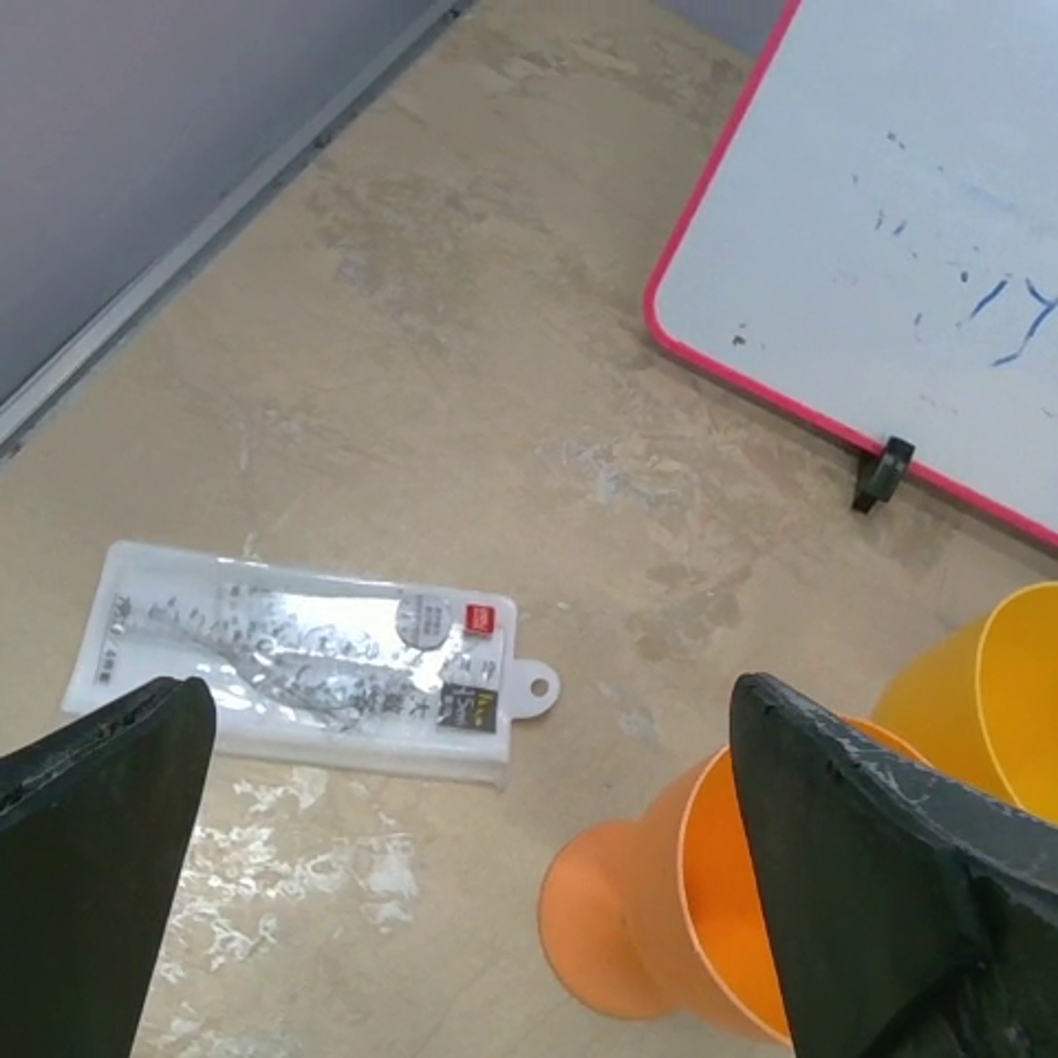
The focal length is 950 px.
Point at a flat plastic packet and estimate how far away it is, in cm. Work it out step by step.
Location: (296, 662)
Edges: (83, 634), (556, 702)
Size in pixels = √((556 − 83)² + (702 − 634)²) = 478 px
True size ≈ 19.3 cm
Depth = focal length × true size / size in pixels = 950 × 19.3 / 478 = 38.4 cm
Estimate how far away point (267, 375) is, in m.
0.447
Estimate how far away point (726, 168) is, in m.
0.444
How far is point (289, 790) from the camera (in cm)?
37.2
